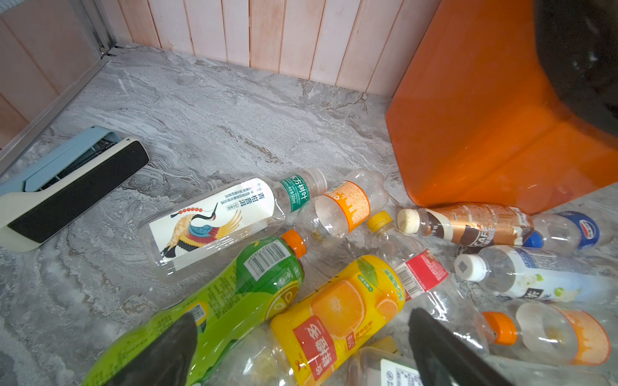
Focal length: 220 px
Held up as a printed transparency and seen from its printed side, which side of the green-labelled bottle at (x=253, y=291) would the brown coffee bottle at (x=475, y=224) be on, left or right?
right
Which is nearer the left edge of the frame, the brown coffee bottle at (x=475, y=224) or the yellow orange-juice bottle at (x=338, y=318)?
the yellow orange-juice bottle
If you spun the picture half a turn, which of the green-labelled bottle at (x=253, y=291) or the brown coffee bottle at (x=475, y=224) would sit higher in the frame?
the green-labelled bottle
